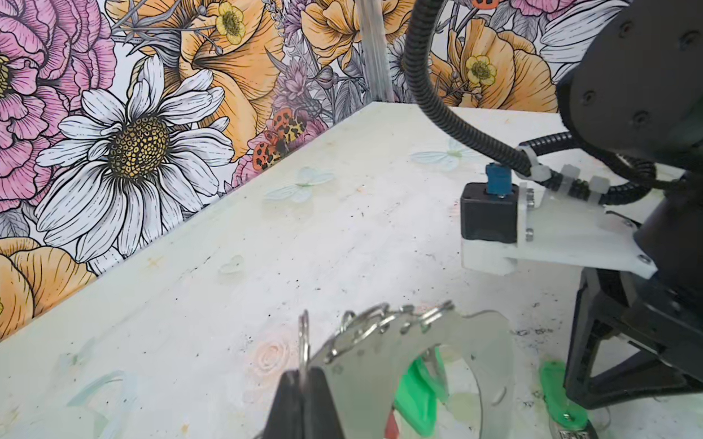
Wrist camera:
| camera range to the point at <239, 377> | 0.35 m. |
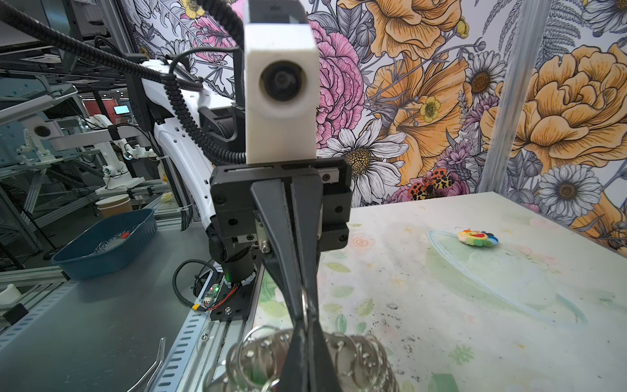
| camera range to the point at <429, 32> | 0.57 m. |
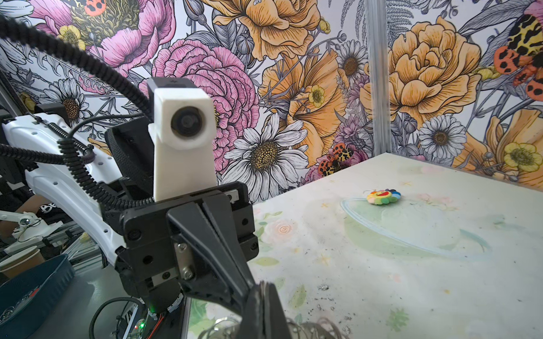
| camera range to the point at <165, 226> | 0.13 m. |
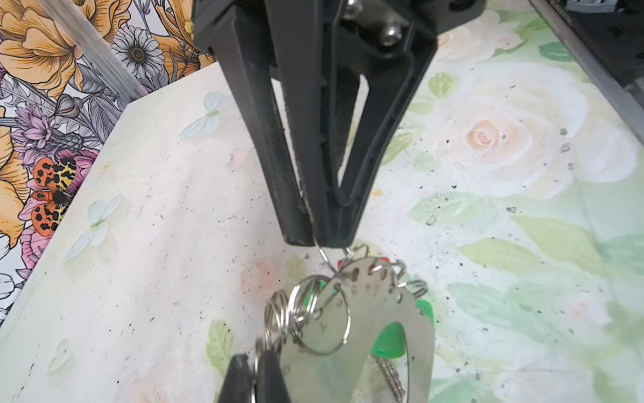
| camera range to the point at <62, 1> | 0.59 m. |
